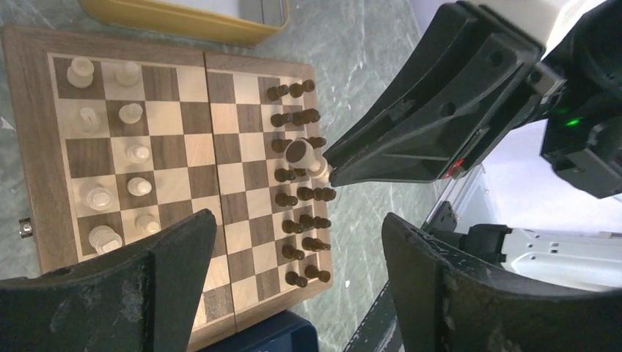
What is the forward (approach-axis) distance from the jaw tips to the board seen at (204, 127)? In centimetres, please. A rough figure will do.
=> about 15 cm
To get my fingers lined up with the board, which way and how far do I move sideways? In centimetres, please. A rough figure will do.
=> 10 cm left
